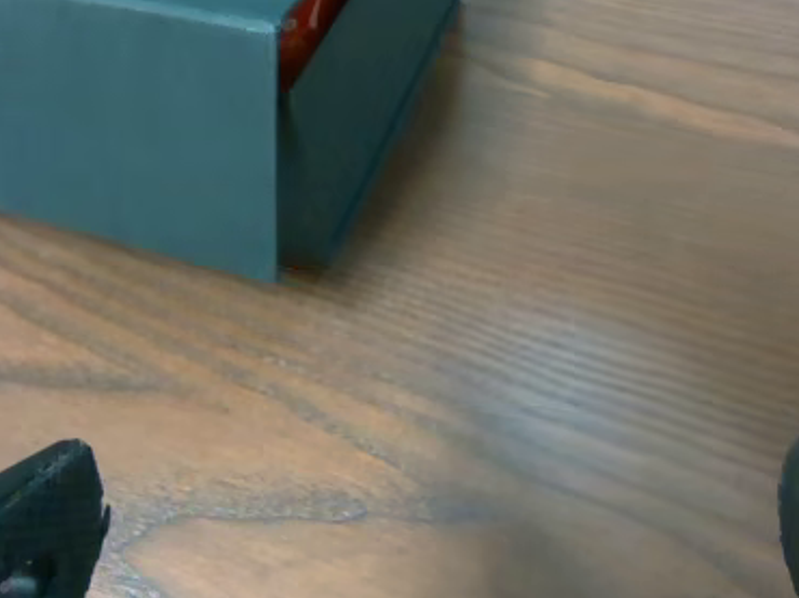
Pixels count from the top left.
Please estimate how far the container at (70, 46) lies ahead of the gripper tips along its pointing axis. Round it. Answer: 12 cm
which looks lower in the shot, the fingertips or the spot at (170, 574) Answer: the spot at (170, 574)
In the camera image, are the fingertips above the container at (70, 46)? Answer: no
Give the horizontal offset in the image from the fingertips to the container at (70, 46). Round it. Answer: 10 cm to the left
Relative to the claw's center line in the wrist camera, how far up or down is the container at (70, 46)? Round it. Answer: 4 cm up
